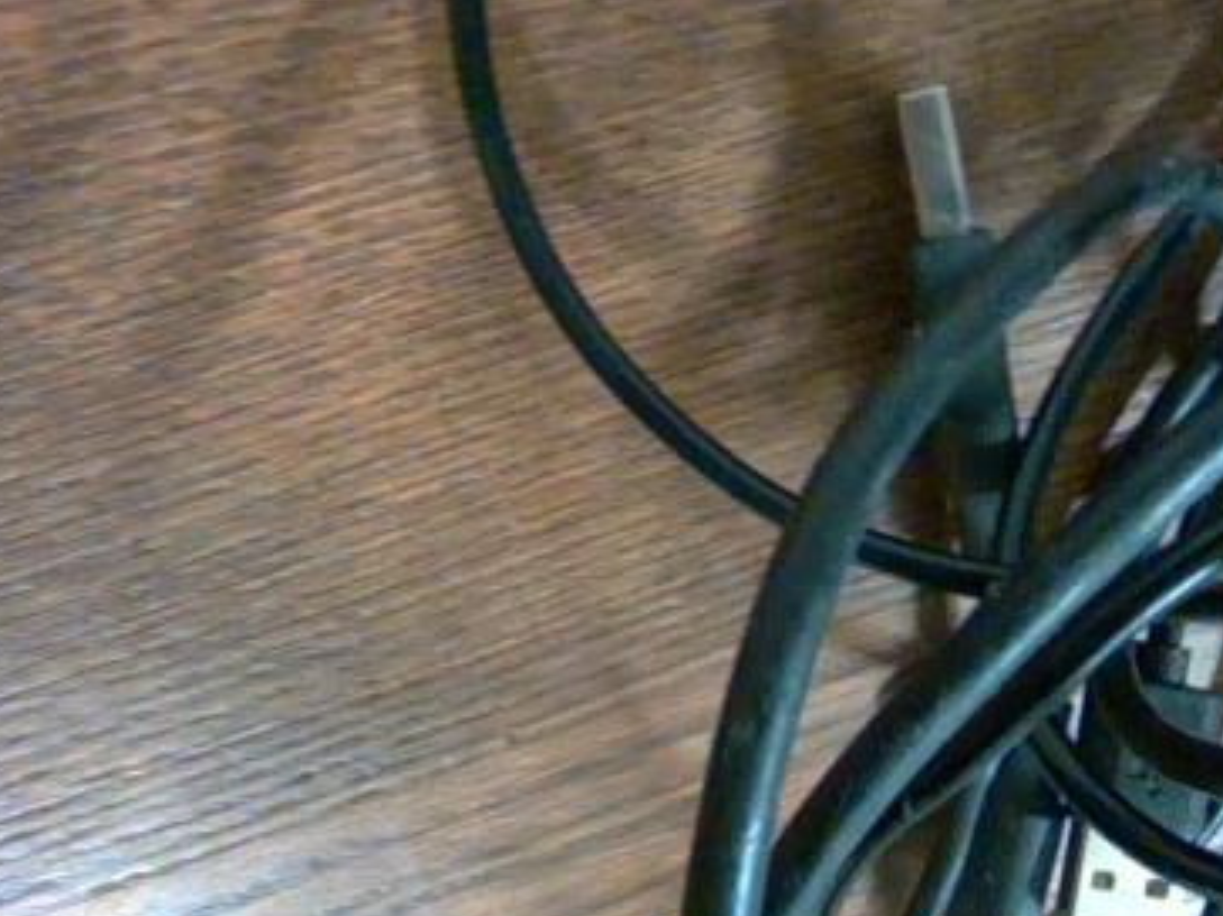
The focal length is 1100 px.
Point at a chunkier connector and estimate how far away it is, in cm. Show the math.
Pixel: (921, 109)
Edges: (920, 88), (948, 233)
Apparent size = sqrt((948 - 920)**2 + (233 - 88)**2) = 148 px
True size ~ 1.4 cm
Distance from the camera = focal length * true size / apparent size = 1100 * 1.4 / 148 = 10.4 cm
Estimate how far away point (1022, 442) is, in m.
0.115
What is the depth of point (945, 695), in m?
0.084
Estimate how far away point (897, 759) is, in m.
0.085
